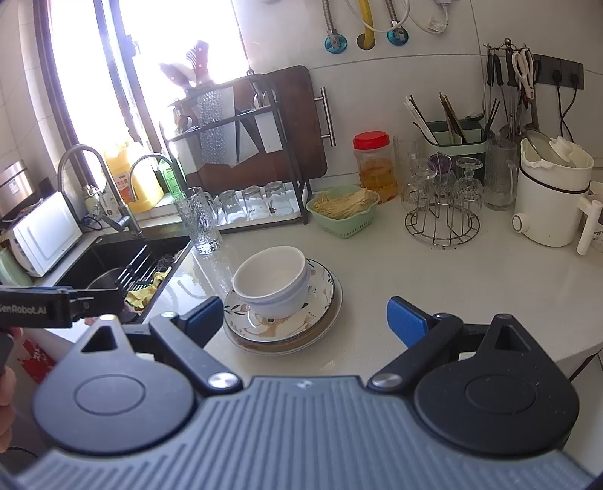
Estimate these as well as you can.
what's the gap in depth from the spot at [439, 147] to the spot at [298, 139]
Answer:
99 mm.
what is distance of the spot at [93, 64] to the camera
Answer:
The camera is 768 mm from the spot at [93, 64].
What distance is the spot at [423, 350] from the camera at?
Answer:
The spot at [423, 350] sits about 68 mm away.
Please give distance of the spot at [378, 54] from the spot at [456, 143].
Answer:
295 mm or so.
